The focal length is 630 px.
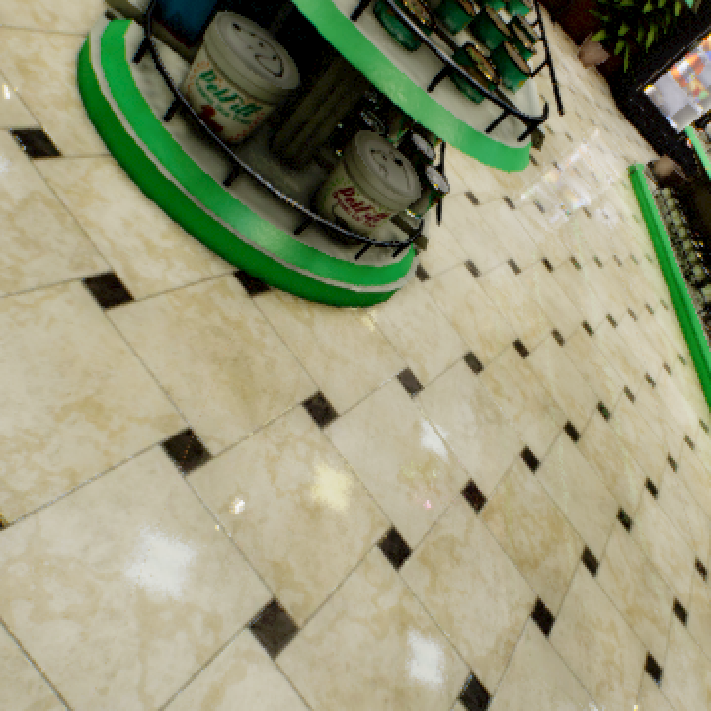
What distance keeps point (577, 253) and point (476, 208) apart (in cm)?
109

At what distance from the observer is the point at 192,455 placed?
1.52 metres

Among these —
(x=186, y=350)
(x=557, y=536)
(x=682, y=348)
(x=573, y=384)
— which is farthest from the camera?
(x=682, y=348)

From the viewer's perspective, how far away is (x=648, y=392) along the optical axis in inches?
142

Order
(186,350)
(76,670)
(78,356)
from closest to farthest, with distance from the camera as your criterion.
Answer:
(76,670)
(78,356)
(186,350)

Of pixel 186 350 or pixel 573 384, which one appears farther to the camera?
pixel 573 384

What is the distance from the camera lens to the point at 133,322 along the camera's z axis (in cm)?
162

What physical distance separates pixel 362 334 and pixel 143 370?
79 centimetres

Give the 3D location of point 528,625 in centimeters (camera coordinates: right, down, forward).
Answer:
(55, 84, 190)

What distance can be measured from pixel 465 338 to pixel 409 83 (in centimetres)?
122

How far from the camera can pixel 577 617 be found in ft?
6.79

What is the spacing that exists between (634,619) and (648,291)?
124 inches

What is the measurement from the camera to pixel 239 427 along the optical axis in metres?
1.64

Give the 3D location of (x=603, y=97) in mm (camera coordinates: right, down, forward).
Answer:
(3277, -3376, 7998)

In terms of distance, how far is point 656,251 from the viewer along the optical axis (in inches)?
217

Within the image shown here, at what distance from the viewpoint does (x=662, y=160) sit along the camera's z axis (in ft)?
21.6

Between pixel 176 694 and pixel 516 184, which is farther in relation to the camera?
pixel 516 184

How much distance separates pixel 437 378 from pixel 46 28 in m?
1.59

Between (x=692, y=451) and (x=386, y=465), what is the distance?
8.46 feet

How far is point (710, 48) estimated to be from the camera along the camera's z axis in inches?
305

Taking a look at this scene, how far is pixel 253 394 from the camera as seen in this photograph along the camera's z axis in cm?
173

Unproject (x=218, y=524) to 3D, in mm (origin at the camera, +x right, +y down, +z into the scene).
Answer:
(-296, 380, 1462)

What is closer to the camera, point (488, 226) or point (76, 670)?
point (76, 670)
